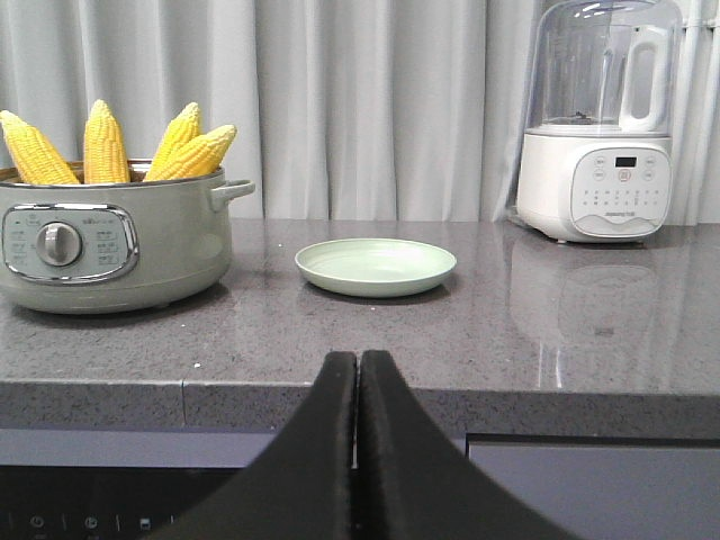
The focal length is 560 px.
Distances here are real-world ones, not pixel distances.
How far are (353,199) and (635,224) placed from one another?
488mm

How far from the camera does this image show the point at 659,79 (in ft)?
2.73

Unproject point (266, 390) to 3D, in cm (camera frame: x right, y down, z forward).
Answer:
(-7.6, 11.0, 44.3)

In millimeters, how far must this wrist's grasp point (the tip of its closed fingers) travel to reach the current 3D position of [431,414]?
347

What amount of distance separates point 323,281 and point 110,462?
271mm

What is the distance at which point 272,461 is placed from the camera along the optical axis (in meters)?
0.08

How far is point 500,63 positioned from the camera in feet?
3.29

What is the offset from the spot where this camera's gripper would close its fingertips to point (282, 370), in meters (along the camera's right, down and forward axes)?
(-0.066, 0.068, 0.341)

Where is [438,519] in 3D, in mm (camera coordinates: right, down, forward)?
(8, 30, 62)

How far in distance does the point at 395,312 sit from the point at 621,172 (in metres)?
0.45

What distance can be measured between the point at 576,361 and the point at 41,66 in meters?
1.01

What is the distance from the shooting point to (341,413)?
0.09m

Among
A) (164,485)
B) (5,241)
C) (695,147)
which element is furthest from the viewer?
(695,147)

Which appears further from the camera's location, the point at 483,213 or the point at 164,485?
the point at 483,213

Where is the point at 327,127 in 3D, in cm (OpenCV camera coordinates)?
(-6.3, -23.0, 102.8)

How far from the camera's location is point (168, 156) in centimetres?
66.9

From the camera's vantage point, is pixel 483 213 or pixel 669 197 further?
pixel 483 213

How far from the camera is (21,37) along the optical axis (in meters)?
0.98

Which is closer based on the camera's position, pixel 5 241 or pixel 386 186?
pixel 5 241

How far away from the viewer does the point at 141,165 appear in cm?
73.1

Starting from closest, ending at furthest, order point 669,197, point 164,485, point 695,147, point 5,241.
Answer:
point 164,485, point 5,241, point 669,197, point 695,147

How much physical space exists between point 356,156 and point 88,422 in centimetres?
70.9

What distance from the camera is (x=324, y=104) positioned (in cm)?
100.7

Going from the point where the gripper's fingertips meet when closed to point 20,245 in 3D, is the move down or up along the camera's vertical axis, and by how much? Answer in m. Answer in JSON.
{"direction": "up", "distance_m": 0.036}

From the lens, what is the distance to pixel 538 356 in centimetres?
48.0

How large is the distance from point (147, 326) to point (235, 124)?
0.56 meters

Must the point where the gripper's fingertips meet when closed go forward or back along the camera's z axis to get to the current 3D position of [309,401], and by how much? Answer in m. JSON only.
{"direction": "back", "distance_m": 0.028}
